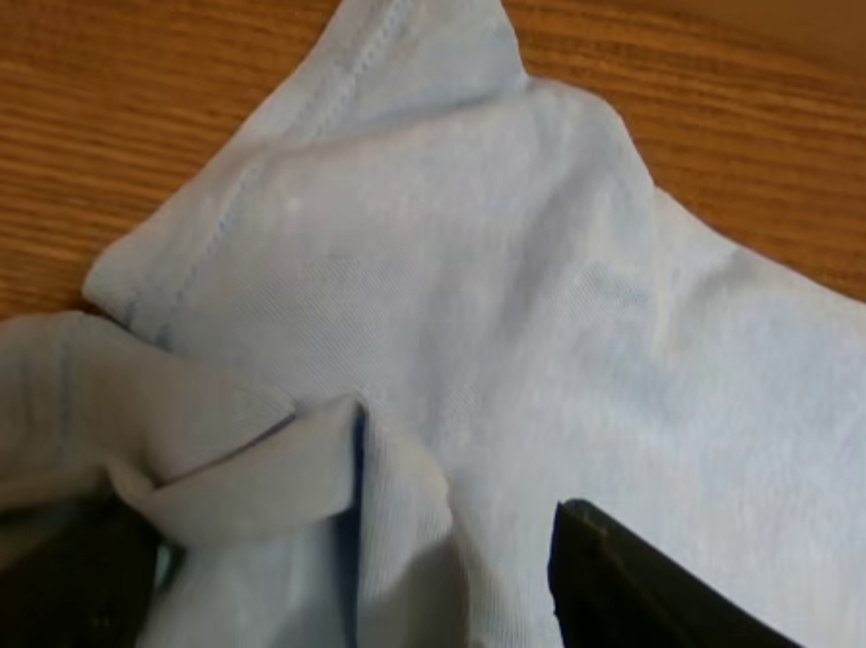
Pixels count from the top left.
<question>Need to align with the fabric near column 424, row 260: what's my horizontal and vertical correction? (Unit: inches)</question>
<answer>Right by 0.6 inches; up by 0.9 inches</answer>
<question>From the fingertips, how far forward (along the gripper axis) is the fabric near column 424, row 260? (Unit: inches)</question>
<answer>2.0 inches</answer>
